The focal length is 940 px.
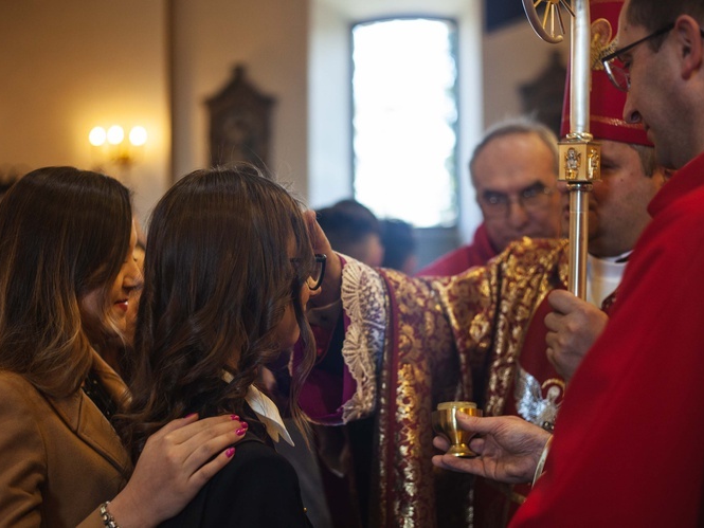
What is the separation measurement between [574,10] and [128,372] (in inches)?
52.7

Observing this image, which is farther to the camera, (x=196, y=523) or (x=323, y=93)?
(x=323, y=93)

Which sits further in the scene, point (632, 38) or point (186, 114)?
point (186, 114)

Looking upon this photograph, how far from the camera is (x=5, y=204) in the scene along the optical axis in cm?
205

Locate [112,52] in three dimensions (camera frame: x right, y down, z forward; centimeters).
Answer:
(-255, -225, 996)

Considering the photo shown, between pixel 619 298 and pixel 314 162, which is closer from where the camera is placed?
pixel 619 298

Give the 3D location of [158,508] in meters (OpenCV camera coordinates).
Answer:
(-0.35, 0.44, 1.67)

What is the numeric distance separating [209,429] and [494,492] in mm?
1062

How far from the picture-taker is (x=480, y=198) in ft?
12.9

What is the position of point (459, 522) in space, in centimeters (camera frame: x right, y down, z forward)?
(30, 71, 257)

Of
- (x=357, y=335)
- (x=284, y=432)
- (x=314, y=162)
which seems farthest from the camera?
(x=314, y=162)

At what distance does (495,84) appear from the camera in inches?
347

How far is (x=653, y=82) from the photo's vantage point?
1481 millimetres

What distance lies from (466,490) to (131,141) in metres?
7.87

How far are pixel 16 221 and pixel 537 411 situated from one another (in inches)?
53.6

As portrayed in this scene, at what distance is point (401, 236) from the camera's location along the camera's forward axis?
18.4ft

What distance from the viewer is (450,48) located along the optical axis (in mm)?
10007

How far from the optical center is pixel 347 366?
2424 millimetres

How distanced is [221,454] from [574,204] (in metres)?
0.88

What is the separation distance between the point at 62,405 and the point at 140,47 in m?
8.45

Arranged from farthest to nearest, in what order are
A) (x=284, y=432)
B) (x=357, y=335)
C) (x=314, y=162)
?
(x=314, y=162)
(x=357, y=335)
(x=284, y=432)

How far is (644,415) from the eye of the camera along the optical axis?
1214 mm

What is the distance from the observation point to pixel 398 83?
401 inches
